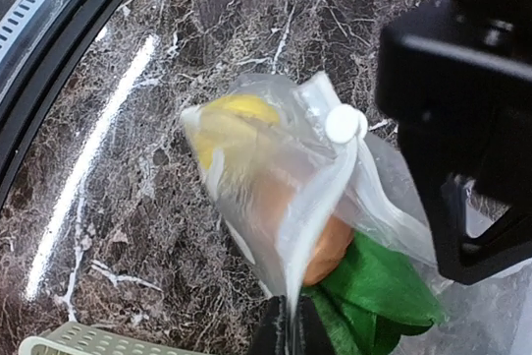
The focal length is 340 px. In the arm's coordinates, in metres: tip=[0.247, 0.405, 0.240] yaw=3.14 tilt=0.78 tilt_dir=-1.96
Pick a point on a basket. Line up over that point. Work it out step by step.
Basket: pixel (76, 348)
Where the gripper would land: (210, 252)
Error right in the picture: about -0.114 m
Error up in the picture: about -0.078 m
Picture right, in the arm's axes = (cos(yaw), sin(yaw)) = (cos(3.14), sin(3.14)) = (-1.000, 0.002)
Picture up, in the arm's axes = (-sin(yaw), cos(yaw)) = (-0.002, -1.000)
Move = error right * picture right + error up * picture up = -0.114 * (-1.000, 0.002) + (-0.078) * (-0.002, -1.000) = (0.114, 0.078) m
New position = tip + move = (0.247, 0.405) + (0.114, 0.078) = (0.361, 0.483) m
Distance to move = sqrt(0.114^2 + 0.078^2) = 0.138 m
Lined up before the move (within 0.02 m)? 0.138 >= 0.02, so no
